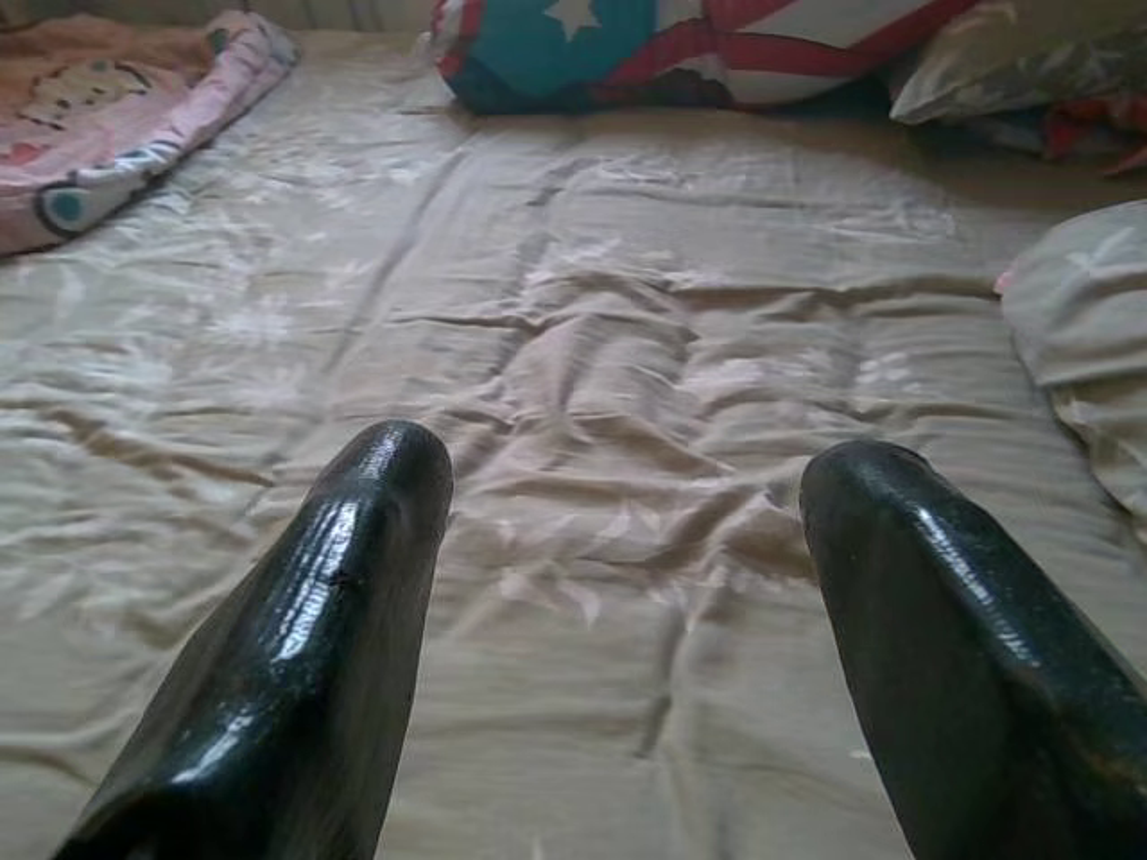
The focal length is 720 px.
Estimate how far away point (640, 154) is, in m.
0.81
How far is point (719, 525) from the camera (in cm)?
40.5
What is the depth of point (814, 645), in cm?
35.0
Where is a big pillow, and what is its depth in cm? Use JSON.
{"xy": [511, 54], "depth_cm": 86.8}
